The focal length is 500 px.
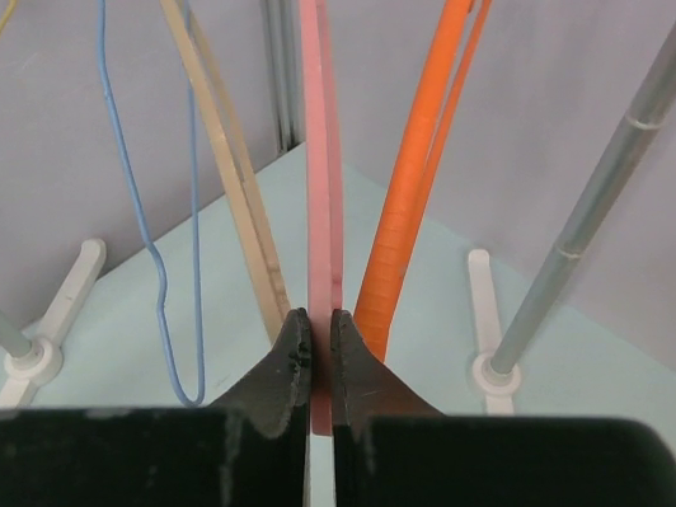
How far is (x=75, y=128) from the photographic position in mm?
591

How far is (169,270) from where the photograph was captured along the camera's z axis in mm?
700

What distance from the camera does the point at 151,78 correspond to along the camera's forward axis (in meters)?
0.631

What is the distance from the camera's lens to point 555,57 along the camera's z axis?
486 mm

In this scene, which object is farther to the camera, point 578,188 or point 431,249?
point 431,249

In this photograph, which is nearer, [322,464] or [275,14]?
[322,464]

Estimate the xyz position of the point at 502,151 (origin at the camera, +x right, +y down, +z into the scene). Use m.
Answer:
(0.195, -0.120, 0.596)

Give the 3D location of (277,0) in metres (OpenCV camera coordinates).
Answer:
(-0.084, -0.350, 0.691)

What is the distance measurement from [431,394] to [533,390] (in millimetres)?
121

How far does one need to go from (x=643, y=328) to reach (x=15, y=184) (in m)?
0.768

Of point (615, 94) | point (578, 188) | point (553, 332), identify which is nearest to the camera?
point (615, 94)

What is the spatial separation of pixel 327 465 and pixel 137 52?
53.0 cm

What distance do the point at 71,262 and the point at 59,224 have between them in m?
0.070

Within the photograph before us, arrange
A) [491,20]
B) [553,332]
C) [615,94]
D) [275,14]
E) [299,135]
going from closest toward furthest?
[615,94] → [491,20] → [553,332] → [275,14] → [299,135]

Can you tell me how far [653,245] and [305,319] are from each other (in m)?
0.526

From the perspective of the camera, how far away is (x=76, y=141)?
601mm

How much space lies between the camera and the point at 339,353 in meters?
0.107

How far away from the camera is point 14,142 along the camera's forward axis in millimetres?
544

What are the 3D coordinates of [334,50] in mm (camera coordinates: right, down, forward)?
(-5, -282, 695)

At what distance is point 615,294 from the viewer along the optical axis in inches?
23.68

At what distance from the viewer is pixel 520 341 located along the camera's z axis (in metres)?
0.500

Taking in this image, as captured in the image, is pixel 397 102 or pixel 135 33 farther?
pixel 397 102

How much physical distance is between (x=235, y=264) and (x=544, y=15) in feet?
1.563
